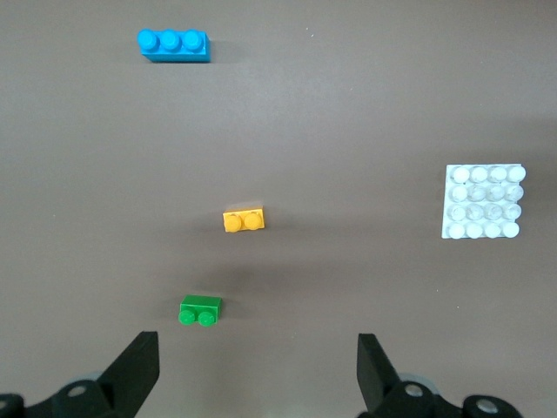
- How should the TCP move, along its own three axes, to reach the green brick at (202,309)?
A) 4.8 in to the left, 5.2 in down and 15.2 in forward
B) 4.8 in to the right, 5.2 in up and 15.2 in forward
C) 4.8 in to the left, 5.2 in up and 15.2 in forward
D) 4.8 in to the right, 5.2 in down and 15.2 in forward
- A
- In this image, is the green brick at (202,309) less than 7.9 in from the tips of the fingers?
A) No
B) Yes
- A
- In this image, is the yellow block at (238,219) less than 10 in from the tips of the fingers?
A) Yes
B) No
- B
